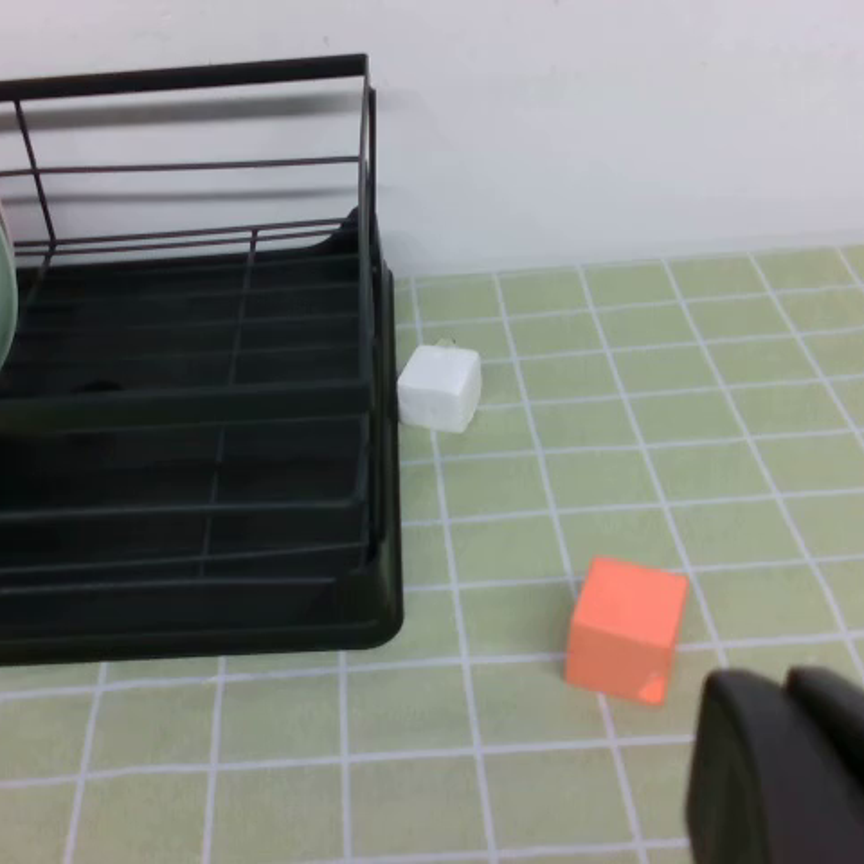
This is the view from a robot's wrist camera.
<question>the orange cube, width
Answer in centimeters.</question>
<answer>3.9</answer>
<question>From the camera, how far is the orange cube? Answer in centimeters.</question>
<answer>40.9</answer>
